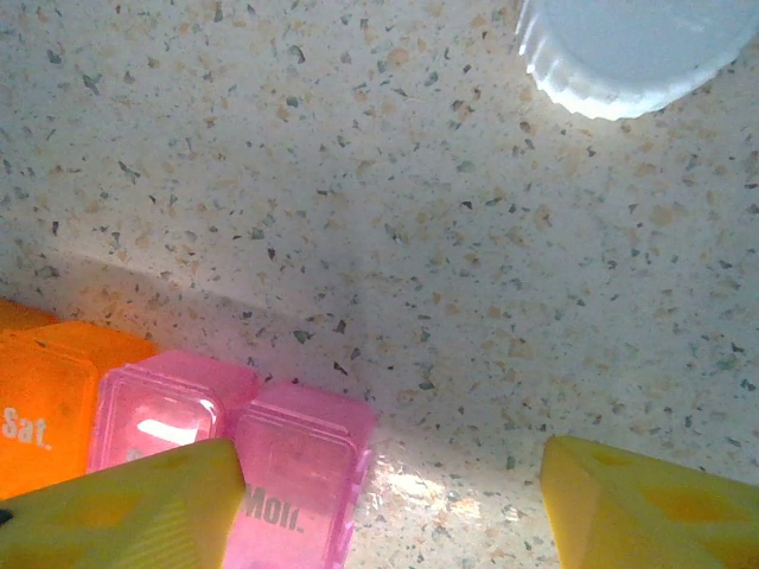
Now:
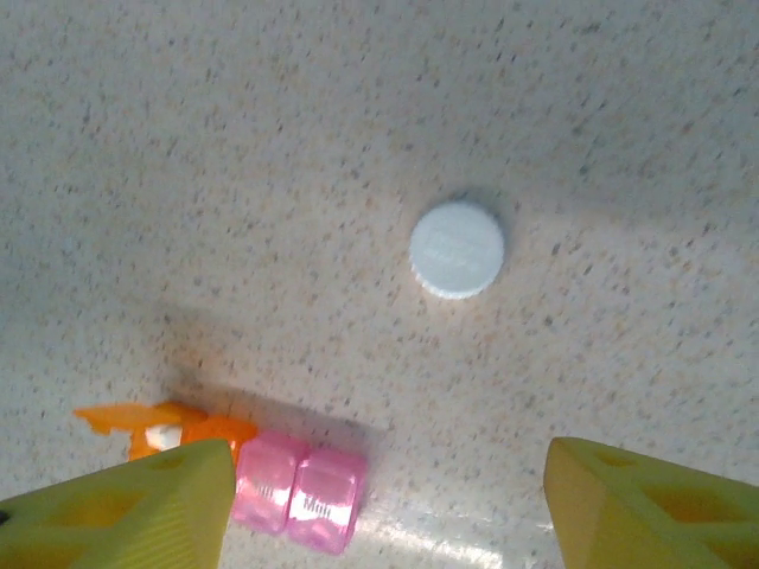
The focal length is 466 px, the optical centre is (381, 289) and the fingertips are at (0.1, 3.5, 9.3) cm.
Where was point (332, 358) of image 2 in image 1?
[317, 233]
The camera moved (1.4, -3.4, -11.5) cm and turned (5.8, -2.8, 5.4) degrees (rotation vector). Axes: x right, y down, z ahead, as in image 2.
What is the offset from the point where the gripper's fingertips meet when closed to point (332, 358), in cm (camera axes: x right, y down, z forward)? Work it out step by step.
Match in image 1: (317, 233)
Lens distortion: small
With the camera's turn undone = (317, 233) rotated by (-5.8, 2.8, -5.4) degrees = (338, 286)
Disparity in y = 286 - 358 = -72 px
Pixels from centre = 286 - 289 = -3 px
Depth = (focal length × move down - pixels from centre × move ahead) / disparity = (466 × (-3.4) - (-3) × (-11.5)) / (-72) = (-1584.4 - 34.5) / (-72) = -1618.9 / (-72) = 22.5 cm
Right of the camera = (x - centre x) × depth / focal length = (332 - 381) × 22.5 / 466 = -2.4 cm
Down from the camera = (y - centre y) × depth / focal length = (358 - 289) × 22.5 / 466 = 3.3 cm
From the fingertips = (right, down, depth) - fingertips = (-2.4, 3.3, 22.5) - (0.1, 3.5, 9.3) = (-2.5, -0.2, 13.2) cm
Is that point where the fingertips would close? no
